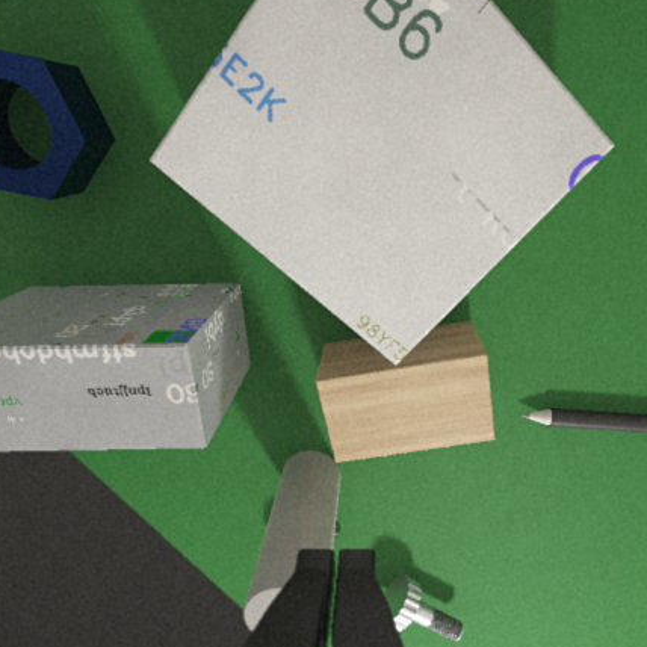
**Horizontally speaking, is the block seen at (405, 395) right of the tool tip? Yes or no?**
Yes.

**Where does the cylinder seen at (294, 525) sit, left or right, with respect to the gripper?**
Left.

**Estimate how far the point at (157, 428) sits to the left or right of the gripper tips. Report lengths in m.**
0.055 m left.

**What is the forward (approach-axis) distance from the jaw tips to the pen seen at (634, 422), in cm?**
About 10.2 cm.

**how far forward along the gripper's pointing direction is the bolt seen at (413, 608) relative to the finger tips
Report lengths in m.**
About 0.089 m.

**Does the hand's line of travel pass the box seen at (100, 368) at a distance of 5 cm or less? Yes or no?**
No.

